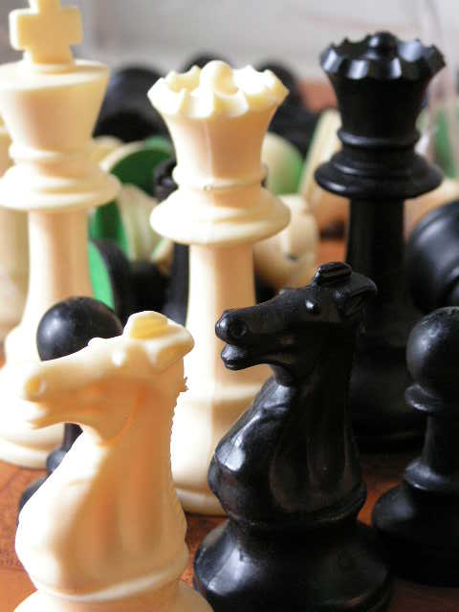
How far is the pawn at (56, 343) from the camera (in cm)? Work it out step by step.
Opposite edges: (102, 302), (18, 511)
Actual size ≈ 4.0 cm
Size in the image = √((102 - 18)² + (511 - 302)²) = 225 px
Focal length ≈ 1410 px
Depth = focal length · actual size / size in the image = 1410 · 4.0 / 225 = 25.1 cm
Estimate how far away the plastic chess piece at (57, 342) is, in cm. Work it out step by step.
Opposite edges: (104, 304), (19, 512)
Actual size ≈ 3.9 cm
Size in the image = √((104 - 19)² + (512 - 304)²) = 225 px
Depth = focal length · actual size / size in the image = 1410 · 3.9 / 225 = 24.4 cm
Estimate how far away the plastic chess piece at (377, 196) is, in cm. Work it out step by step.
Opposite edges: (380, 31), (372, 445)
Actual size ≈ 8.2 cm
Size in the image = √((380 - 372)² + (445 - 31)²) = 414 px
Depth = focal length · actual size / size in the image = 1410 · 8.2 / 414 = 27.9 cm
